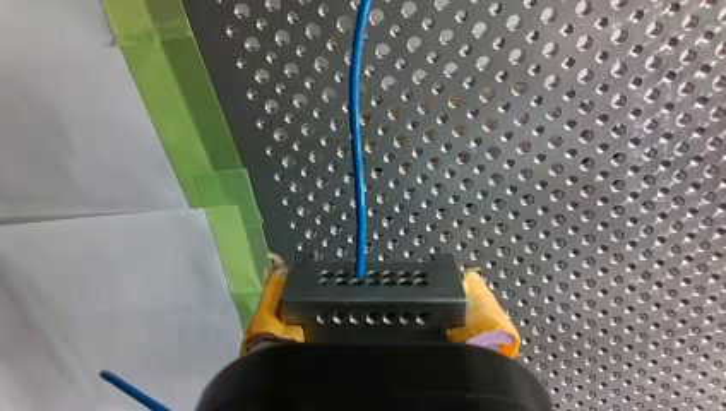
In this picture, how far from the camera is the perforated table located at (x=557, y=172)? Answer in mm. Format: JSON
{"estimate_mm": 356}

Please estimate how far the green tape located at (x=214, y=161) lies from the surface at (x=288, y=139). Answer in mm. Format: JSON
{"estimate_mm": 57}

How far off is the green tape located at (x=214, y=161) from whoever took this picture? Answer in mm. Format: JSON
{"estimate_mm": 367}

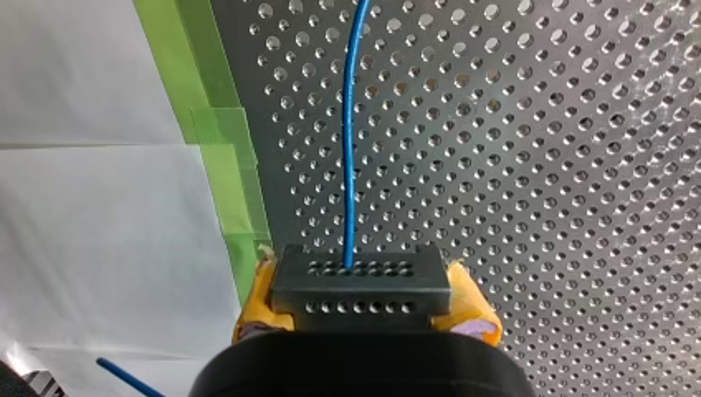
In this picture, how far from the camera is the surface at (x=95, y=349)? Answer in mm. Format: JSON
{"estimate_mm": 542}

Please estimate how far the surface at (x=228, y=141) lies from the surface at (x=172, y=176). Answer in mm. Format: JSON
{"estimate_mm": 60}

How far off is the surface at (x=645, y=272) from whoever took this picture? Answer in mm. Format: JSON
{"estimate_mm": 397}

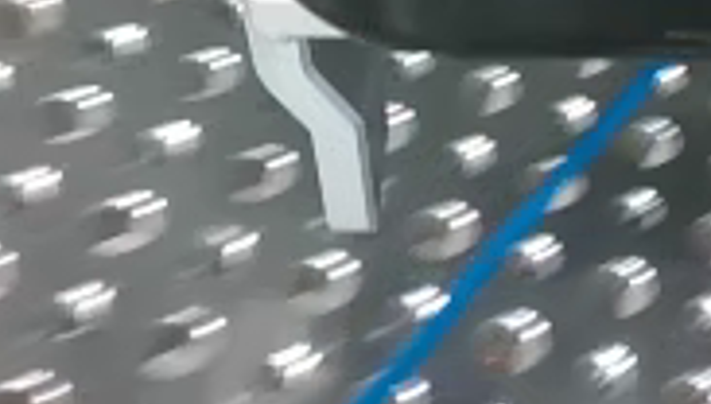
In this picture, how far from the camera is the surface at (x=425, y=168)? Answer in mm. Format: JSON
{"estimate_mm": 180}

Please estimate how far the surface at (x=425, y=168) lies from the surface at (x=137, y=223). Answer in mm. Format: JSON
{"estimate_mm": 43}

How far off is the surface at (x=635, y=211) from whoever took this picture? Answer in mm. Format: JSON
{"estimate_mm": 180}

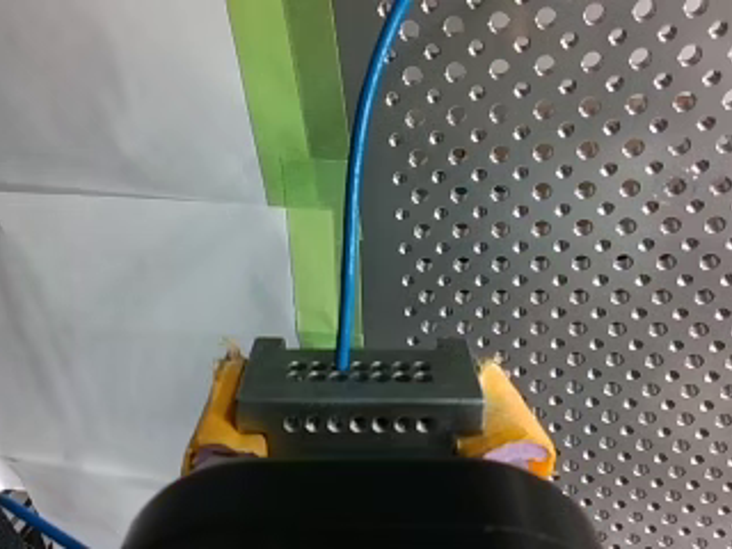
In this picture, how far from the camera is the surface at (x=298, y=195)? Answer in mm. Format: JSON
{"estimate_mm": 368}

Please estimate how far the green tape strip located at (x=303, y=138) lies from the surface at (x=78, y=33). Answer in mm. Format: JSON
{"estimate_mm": 125}

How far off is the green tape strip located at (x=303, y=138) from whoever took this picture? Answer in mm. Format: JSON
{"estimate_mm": 352}

